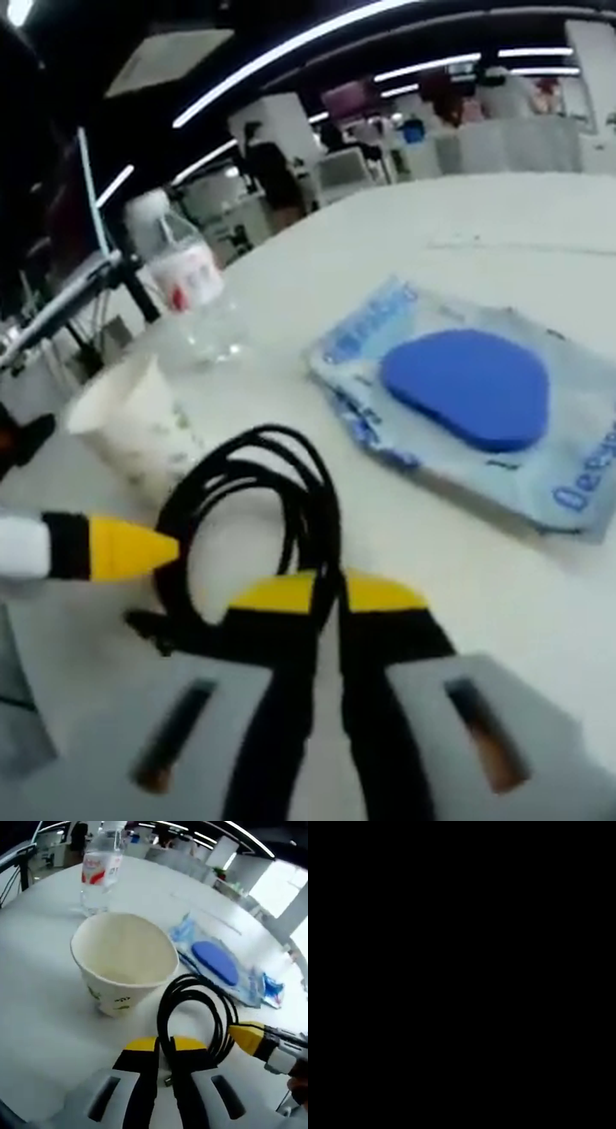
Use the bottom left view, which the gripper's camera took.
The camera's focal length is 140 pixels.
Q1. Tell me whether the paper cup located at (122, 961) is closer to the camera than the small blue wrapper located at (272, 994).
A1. yes

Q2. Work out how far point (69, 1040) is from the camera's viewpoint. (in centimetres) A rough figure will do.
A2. Roughly 10 cm from the viewpoint.

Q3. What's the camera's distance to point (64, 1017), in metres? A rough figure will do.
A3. The camera is 0.11 m from point (64, 1017).

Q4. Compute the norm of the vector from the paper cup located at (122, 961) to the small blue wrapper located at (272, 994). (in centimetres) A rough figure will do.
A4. roughly 38 cm

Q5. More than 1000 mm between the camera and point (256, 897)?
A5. yes

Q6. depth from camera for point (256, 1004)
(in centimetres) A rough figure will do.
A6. Depth: 19 cm.

